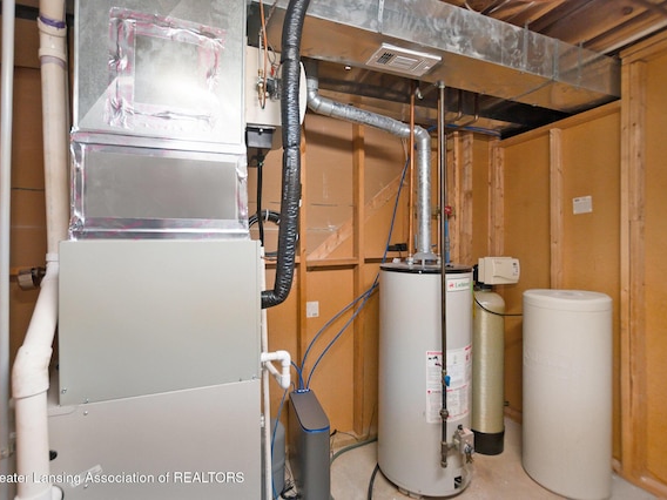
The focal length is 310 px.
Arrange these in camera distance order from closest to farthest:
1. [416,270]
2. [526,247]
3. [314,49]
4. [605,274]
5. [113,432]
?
1. [113,432]
2. [314,49]
3. [416,270]
4. [605,274]
5. [526,247]

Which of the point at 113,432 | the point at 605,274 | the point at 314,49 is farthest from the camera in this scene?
the point at 605,274

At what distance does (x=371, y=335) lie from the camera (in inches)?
91.7

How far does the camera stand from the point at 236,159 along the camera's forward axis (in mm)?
1075

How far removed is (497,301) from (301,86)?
73.5 inches

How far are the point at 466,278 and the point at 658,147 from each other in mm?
1302

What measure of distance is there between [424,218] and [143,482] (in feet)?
5.82

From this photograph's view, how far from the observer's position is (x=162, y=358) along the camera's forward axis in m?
0.93

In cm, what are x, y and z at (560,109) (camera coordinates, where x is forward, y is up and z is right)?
(216, 95, 153)

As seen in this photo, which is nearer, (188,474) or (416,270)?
(188,474)

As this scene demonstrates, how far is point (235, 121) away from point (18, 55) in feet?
4.09

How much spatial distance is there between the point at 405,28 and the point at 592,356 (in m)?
1.92

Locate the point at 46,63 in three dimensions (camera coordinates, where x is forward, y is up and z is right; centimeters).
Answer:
(101, 62, -96)

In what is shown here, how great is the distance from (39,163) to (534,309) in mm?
2855

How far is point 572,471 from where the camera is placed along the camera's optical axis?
1.76 meters

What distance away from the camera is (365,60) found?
1516 mm

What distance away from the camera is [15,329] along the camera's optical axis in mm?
1532

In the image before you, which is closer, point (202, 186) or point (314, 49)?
point (202, 186)

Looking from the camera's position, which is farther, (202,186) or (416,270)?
(416,270)

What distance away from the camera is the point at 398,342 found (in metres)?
1.77

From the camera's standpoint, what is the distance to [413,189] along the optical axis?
2378mm

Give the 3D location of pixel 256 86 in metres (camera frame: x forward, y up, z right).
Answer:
(1.18, 0.63, -0.30)

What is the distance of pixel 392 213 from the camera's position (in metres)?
2.47
